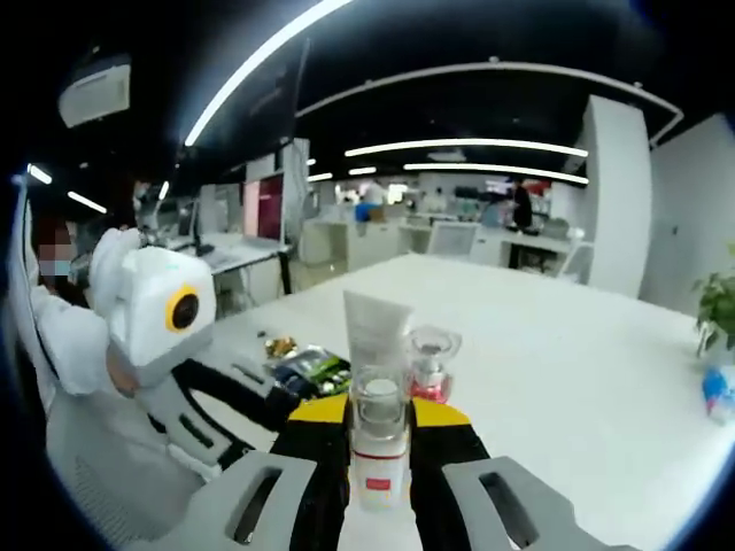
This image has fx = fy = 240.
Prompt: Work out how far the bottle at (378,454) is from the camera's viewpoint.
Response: 0.09m

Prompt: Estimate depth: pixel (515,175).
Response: 4.41m

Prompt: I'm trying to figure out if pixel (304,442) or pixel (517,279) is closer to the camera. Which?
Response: Pixel (304,442)

